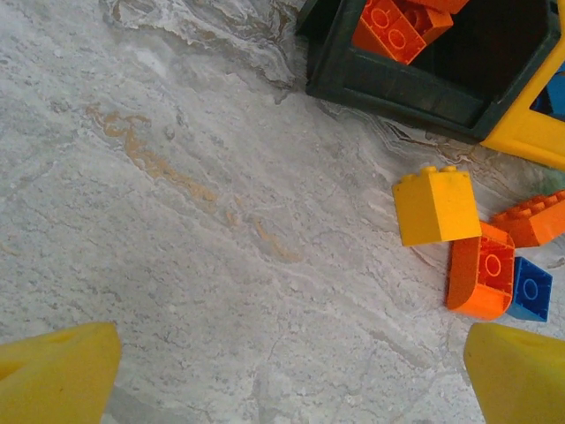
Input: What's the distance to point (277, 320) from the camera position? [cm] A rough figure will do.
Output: 17
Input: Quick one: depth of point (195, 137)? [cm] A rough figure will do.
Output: 17
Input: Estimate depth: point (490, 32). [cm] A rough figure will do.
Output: 21
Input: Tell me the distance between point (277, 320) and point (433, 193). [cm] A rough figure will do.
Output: 11
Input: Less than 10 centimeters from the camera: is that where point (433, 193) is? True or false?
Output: false
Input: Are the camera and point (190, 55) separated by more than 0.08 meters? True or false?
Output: true
